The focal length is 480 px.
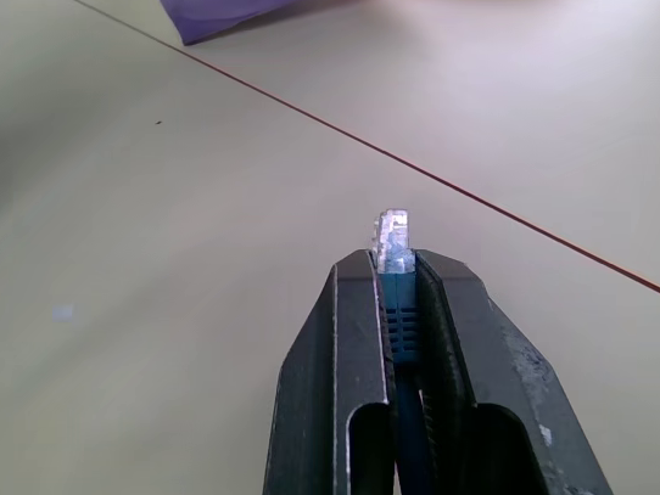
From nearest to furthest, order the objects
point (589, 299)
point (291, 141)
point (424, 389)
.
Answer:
point (424, 389), point (589, 299), point (291, 141)

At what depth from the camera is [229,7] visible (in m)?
0.213

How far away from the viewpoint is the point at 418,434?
69 millimetres

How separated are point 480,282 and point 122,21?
0.780ft

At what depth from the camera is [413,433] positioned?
0.228 ft

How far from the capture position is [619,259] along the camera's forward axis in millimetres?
127

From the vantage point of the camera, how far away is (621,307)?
0.393 feet

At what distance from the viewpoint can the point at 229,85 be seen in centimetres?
19.5

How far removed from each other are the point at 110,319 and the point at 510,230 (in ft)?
0.375

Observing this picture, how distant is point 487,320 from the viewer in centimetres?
7.1

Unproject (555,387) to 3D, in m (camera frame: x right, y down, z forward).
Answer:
(0.029, 0.018, 0.062)

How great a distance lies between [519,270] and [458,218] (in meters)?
0.023

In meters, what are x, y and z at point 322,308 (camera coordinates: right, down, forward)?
(-0.001, 0.009, 0.073)

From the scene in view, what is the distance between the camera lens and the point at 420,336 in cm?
8.0

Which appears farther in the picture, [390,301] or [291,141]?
[291,141]

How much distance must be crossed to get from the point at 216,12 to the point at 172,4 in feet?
0.062

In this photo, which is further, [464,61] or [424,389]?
[464,61]
